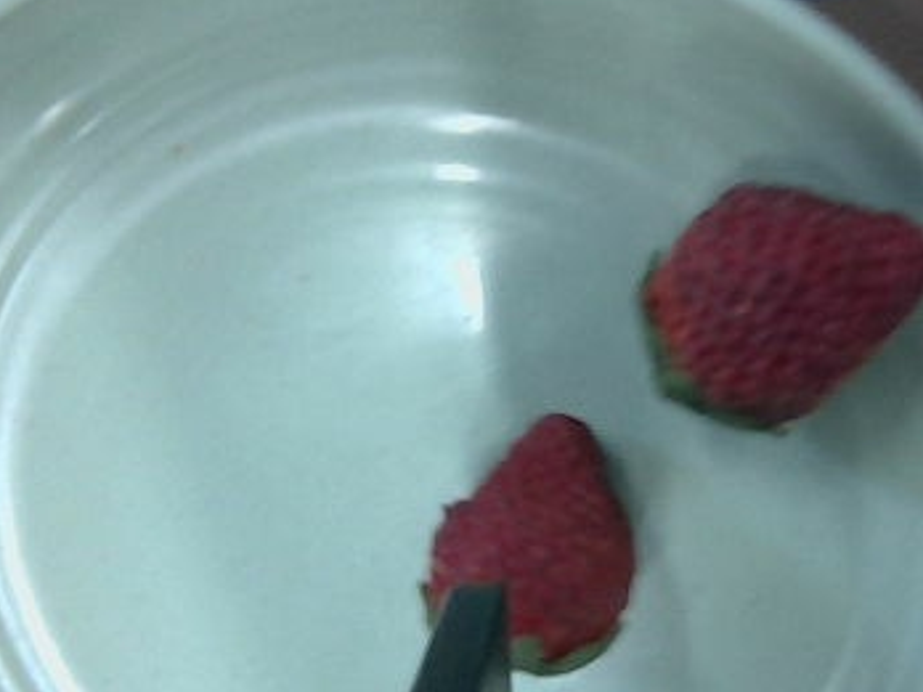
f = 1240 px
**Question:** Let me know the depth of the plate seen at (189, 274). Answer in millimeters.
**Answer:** 182 millimeters

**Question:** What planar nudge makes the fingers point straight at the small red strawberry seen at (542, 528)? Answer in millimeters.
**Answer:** 26 millimeters to the left, 12 millimeters up

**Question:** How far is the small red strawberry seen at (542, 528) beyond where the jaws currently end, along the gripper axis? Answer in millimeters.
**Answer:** 13 millimeters

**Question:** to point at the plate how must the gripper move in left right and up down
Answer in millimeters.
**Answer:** 80 millimeters to the left, 44 millimeters up

